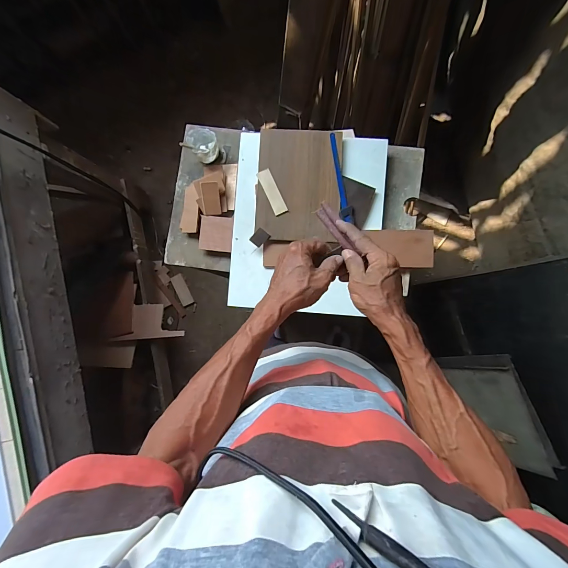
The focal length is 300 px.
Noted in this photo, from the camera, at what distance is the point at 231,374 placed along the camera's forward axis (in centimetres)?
34.4

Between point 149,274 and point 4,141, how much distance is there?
1.925ft

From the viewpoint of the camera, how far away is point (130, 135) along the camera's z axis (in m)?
1.330

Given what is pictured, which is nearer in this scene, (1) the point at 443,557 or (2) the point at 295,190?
(1) the point at 443,557

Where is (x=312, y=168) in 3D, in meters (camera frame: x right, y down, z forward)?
(0.063, -0.257, 0.668)

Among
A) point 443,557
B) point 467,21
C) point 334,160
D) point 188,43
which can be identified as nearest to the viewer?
point 443,557

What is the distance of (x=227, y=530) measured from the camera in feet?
0.579

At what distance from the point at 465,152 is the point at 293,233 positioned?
0.867 m

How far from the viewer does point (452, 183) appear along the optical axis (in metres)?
1.200

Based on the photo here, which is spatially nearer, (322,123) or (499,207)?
(499,207)

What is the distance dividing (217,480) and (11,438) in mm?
573

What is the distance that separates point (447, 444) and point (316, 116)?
1217 mm

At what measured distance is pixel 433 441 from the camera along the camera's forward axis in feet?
1.080

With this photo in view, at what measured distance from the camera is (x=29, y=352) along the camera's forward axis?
60.4 centimetres

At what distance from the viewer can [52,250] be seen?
2.404ft

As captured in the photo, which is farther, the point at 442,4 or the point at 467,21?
the point at 467,21

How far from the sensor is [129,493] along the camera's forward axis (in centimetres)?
24.4

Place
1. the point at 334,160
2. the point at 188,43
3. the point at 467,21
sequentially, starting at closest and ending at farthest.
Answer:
the point at 334,160 < the point at 467,21 < the point at 188,43

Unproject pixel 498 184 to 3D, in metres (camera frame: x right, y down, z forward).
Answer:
(0.723, -0.335, 1.019)

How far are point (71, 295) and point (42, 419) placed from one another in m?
0.778

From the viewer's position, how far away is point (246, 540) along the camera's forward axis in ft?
0.547

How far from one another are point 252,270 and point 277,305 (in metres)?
0.335

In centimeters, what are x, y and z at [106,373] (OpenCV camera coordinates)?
(-66.0, 33.1, 112.1)
